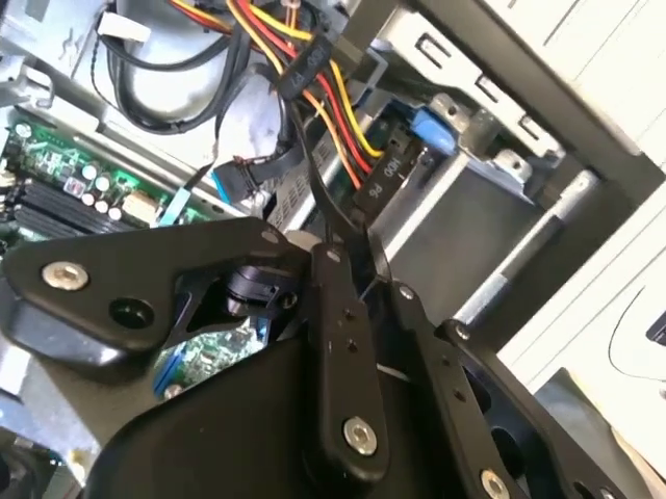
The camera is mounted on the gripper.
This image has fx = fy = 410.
Q: Estimate how far from the lens the spot at [475, 204] is.
A: 9.3in
Q: What's the difference between how far the spot at [357, 46] is and how far the spot at [315, 288] is from the camera?
A: 1.0in
Q: I'm checking: the spot at [532, 474] further than 5in from the camera? (yes/no)
A: no
Q: Measure how far the spot at [315, 288] and the spot at [322, 44] are from each other.
A: 3.3in
Q: Need the closer of the spot at [322, 44] and the spot at [296, 317] to the camera.
A: the spot at [296, 317]
